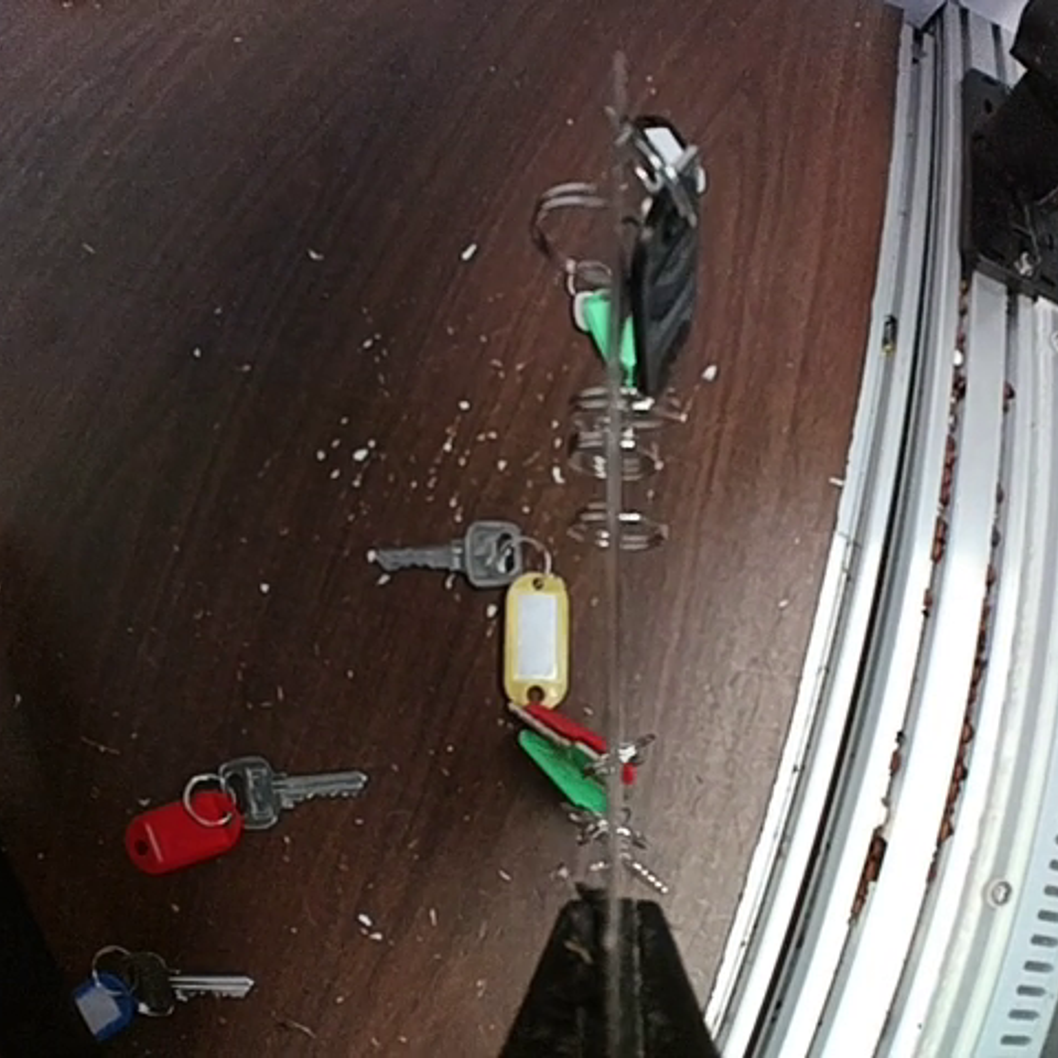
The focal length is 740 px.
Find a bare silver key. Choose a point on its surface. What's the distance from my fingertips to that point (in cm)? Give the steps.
Where the fingertips would meet: pixel (612, 929), depth ~ 9.3 cm
Bare silver key: pixel (488, 556), depth ~ 26.3 cm
Forward = object depth - fingertip depth = 26.3 - 9.3 = 17.0 cm
Right of the fingertips ~ -4.3 cm
Down from the fingertips ~ -5.0 cm
Straight-line distance = sqrt(forward**2 + right**2 + down**2) = sqrt(17.0**2 + (-4.3)**2 + (-5.0)**2) = 18.2 cm
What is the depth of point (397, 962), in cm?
22.0
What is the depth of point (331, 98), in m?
0.320
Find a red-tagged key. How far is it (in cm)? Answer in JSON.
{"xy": [166, 838], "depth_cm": 21.6}
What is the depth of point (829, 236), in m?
0.334
